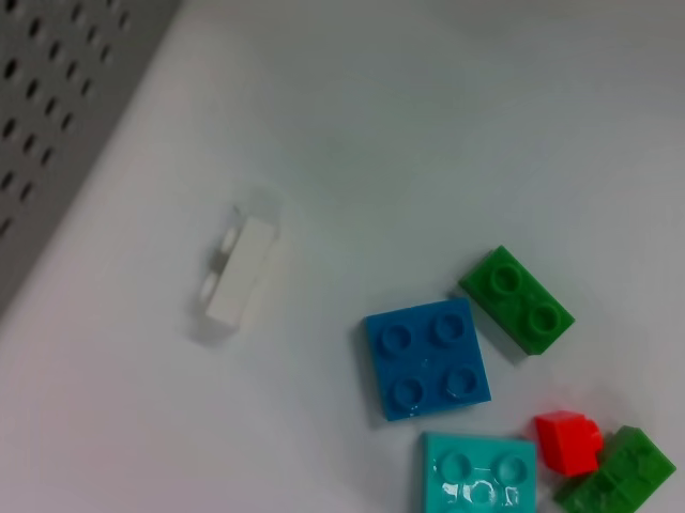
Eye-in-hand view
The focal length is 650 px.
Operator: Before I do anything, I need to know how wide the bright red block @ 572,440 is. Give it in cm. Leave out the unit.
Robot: 1.7
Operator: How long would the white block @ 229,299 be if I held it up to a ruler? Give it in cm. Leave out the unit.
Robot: 3.3
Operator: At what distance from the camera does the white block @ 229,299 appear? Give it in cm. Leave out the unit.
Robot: 18.5
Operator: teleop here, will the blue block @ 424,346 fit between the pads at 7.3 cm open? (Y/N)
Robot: Y
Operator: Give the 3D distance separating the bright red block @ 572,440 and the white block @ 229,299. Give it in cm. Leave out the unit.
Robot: 10.4
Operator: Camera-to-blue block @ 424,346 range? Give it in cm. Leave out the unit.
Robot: 18.8
